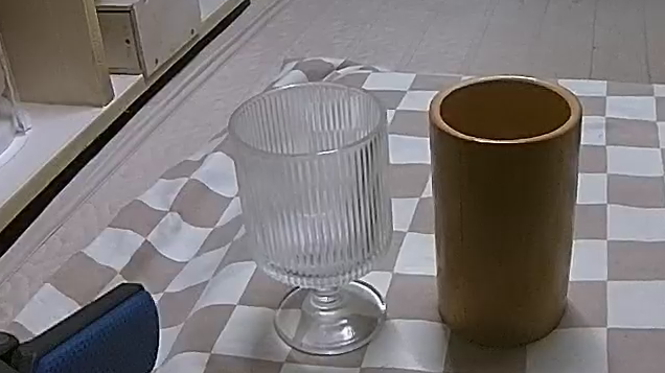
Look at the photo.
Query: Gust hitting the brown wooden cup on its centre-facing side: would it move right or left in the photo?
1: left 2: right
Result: 2
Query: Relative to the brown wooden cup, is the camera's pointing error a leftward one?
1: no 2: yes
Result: 2
